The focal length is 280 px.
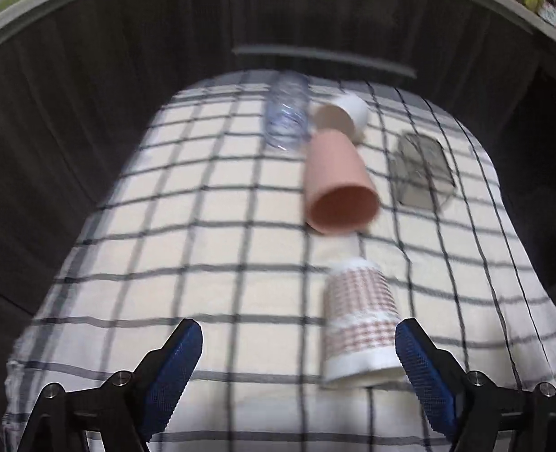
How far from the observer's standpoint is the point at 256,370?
210 millimetres

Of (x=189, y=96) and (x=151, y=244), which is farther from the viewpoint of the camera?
(x=189, y=96)

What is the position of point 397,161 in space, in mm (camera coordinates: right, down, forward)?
(153, -86, 328)

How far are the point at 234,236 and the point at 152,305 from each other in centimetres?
11.0

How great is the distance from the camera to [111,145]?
808mm

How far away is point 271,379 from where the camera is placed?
0.21m

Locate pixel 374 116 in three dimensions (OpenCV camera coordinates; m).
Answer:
(0.160, -0.189, 0.428)

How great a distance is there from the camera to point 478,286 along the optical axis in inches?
10.00

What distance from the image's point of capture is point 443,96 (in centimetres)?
76.2

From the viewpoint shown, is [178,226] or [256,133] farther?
[256,133]

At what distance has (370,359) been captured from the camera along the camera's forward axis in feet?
0.53

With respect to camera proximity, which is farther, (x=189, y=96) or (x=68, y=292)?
(x=189, y=96)

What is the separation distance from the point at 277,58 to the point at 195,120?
0.53 metres

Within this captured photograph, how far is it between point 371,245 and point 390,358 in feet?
0.47

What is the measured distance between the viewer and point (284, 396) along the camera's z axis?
19.8 centimetres

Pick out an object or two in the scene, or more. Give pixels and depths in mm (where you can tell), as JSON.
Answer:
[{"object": "white cup", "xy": [346, 115], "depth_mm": 324}, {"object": "clear plastic bottle", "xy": [286, 110]}, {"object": "pink cup", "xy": [337, 185]}]

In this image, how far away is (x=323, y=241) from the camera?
0.29 m

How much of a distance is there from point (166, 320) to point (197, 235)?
95mm
